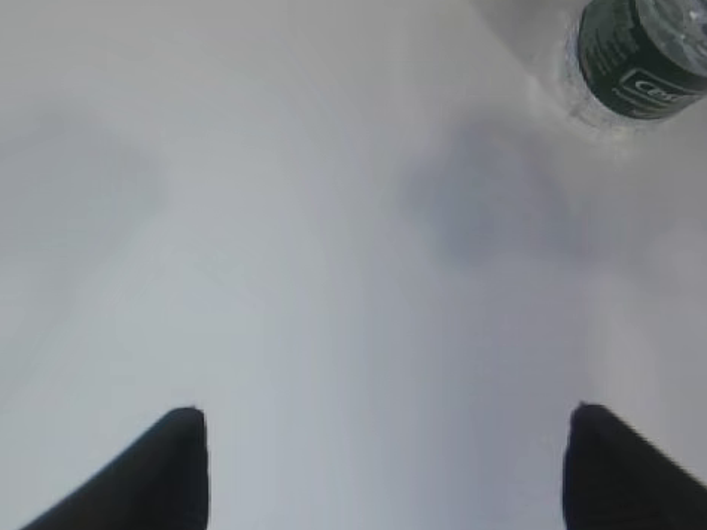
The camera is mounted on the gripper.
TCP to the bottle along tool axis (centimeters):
14.9
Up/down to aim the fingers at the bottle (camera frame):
up
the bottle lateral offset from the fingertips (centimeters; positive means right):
+10.2
